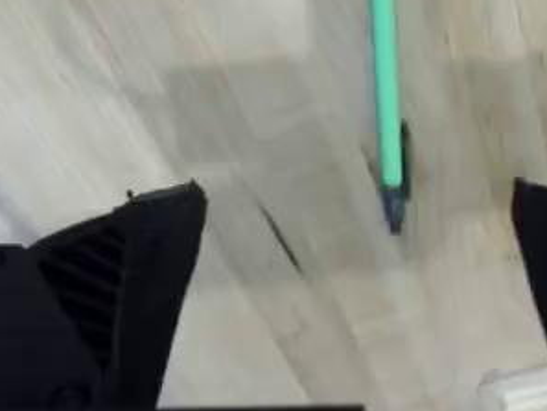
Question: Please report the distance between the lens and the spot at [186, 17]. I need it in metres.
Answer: 0.296 metres.

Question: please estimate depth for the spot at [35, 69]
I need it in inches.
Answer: 12.2 inches.

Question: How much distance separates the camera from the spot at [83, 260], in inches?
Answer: 6.8 inches.

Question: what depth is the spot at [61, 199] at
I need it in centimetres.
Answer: 35.0 centimetres.

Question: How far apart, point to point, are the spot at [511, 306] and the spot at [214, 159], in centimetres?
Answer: 20.3 centimetres.

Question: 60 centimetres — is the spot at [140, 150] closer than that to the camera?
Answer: Yes.

